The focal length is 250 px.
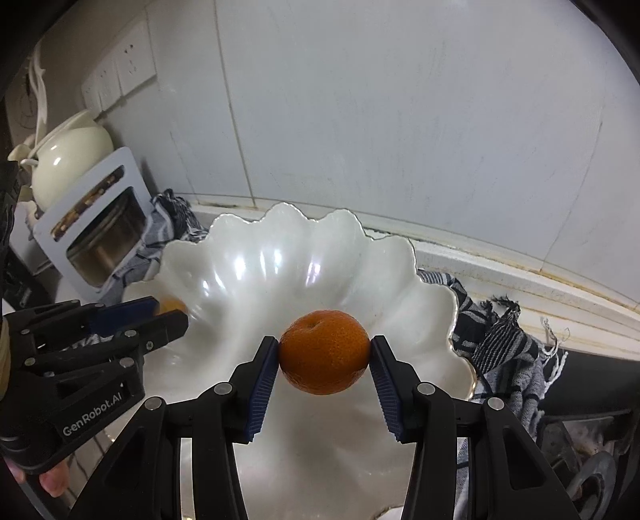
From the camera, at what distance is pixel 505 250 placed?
0.20 m

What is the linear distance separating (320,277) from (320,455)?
0.522 ft

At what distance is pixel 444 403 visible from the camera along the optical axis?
62 millimetres

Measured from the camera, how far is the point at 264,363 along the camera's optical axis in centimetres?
9.0

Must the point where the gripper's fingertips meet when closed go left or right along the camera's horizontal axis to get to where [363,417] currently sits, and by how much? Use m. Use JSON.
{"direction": "right", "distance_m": 0.029}

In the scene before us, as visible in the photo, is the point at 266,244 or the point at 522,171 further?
the point at 266,244

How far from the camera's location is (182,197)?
0.31 m

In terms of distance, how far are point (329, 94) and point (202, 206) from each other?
23.7cm

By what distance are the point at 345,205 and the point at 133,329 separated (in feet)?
0.69

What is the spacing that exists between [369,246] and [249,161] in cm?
15.6

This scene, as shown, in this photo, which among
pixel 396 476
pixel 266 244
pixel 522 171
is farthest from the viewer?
pixel 266 244

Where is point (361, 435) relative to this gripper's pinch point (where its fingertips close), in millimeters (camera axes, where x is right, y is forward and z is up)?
(27, 21, -79)

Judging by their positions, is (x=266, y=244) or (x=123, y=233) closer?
(x=266, y=244)

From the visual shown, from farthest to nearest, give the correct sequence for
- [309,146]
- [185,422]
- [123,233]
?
1. [123,233]
2. [309,146]
3. [185,422]

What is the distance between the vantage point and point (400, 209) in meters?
0.22

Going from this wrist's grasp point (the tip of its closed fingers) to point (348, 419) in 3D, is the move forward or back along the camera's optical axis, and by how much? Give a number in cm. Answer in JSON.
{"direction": "forward", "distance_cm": 3.3}

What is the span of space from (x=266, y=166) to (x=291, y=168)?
30mm

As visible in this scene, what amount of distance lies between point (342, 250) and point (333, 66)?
6.50 inches

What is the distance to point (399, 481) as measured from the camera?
0.328 feet

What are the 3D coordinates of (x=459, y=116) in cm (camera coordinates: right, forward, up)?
(10.1, 13.5, 11.9)

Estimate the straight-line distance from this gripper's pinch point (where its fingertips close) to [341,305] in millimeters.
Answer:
101

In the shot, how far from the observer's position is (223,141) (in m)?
0.22

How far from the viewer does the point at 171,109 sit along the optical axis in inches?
7.95

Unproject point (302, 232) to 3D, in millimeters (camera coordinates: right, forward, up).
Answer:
(-21, 238, 42)

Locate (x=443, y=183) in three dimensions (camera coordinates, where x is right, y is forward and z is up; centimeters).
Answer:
(10.3, 18.3, 7.9)

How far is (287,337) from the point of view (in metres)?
0.11
